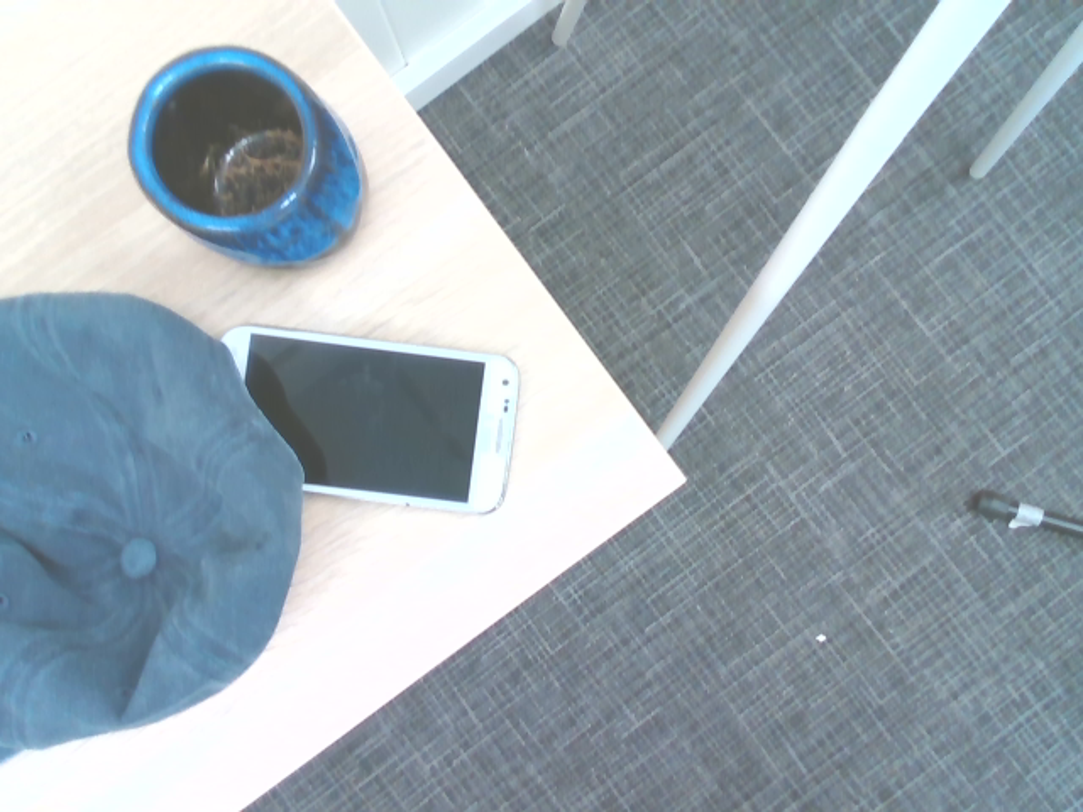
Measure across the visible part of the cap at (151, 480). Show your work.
Physical span ~ 15.4 cm
Edges: (151, 303), (151, 721)
Apparent span = 721 - 303 = 418 px
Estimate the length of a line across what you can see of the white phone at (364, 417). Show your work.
Physical span ~ 6.6 cm
Edges: (355, 498), (374, 340)
Apparent span = sqrt((374 - 355)**2 + (498 - 340)**2) = 159 px
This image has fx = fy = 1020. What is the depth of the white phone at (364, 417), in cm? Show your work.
Distance from the camera = focal length * physical span / apparent span = 1020 * 6.6 / 159 = 42.3 cm
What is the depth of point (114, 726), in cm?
36.9
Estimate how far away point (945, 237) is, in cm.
114.1
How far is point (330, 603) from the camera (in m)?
0.43
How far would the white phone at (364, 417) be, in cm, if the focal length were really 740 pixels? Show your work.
Distance from the camera = focal length * physical span / apparent span = 740 * 6.6 / 159 = 30.7 cm
